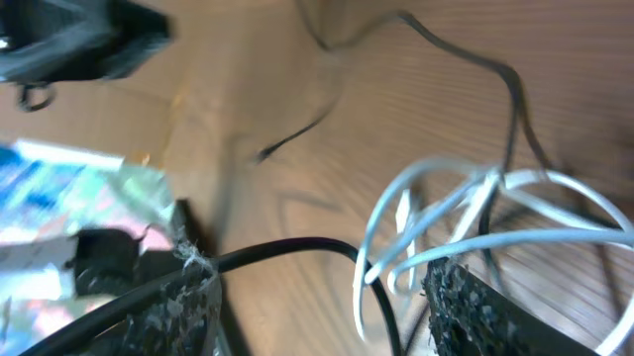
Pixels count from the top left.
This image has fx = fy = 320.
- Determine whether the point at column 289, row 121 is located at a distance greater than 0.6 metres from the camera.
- No.
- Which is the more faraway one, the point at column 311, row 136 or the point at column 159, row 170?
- The point at column 159, row 170.
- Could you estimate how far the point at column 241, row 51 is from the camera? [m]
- 0.537 metres.
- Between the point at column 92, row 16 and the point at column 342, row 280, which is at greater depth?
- The point at column 342, row 280.
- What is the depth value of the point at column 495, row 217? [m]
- 0.165 metres.
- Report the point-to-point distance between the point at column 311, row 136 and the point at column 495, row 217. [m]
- 0.191 metres.
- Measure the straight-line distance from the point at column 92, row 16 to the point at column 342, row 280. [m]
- 0.230 metres.
